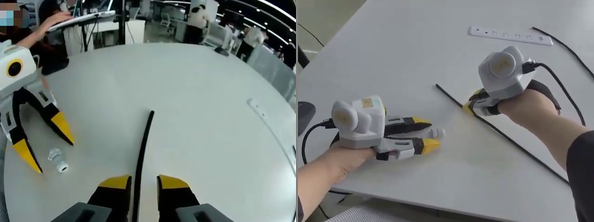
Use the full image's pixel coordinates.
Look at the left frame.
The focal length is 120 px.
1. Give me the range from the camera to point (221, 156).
15.7 centimeters, roughly.
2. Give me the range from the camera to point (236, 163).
14.9 centimeters, roughly.
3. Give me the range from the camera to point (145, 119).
19.3 centimeters, roughly.
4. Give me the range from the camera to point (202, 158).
15.4 centimeters, roughly.
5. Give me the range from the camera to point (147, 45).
46.5 centimeters, roughly.
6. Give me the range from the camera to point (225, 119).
21.4 centimeters, roughly.
